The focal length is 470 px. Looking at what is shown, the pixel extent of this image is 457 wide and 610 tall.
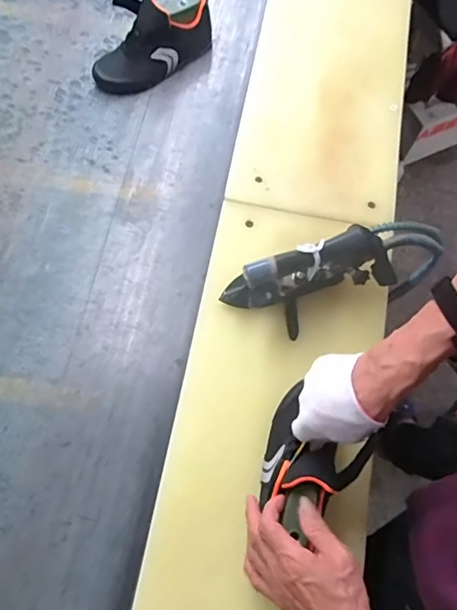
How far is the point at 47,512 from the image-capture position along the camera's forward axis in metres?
0.622

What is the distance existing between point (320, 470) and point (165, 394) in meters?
0.263

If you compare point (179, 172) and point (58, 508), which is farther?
point (179, 172)

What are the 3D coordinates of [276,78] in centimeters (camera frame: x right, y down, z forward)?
(8.1, -38.2, 79.5)

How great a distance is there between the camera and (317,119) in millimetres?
787

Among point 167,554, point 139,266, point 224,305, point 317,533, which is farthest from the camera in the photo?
point 139,266

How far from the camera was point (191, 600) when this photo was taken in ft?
1.832

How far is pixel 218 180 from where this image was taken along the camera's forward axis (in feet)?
2.666

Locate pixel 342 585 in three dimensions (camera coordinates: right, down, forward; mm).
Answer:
(105, 259, 425)

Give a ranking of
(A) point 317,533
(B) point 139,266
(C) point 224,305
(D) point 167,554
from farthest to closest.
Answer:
(B) point 139,266, (C) point 224,305, (D) point 167,554, (A) point 317,533

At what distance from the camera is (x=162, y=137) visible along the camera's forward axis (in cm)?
83.7

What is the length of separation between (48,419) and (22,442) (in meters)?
0.045

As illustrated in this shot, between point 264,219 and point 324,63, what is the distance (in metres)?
0.330

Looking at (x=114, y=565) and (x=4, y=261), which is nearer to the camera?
(x=114, y=565)

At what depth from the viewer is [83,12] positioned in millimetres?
951

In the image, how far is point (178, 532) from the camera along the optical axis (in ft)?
1.925

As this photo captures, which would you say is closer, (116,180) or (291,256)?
(291,256)

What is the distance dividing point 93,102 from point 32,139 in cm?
13.2

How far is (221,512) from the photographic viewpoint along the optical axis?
1.980ft

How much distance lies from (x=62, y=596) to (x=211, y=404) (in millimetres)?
304

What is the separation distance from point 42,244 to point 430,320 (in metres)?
0.600

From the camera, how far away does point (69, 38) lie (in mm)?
922

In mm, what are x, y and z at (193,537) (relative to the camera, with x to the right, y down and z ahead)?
(-44, 296, 589)
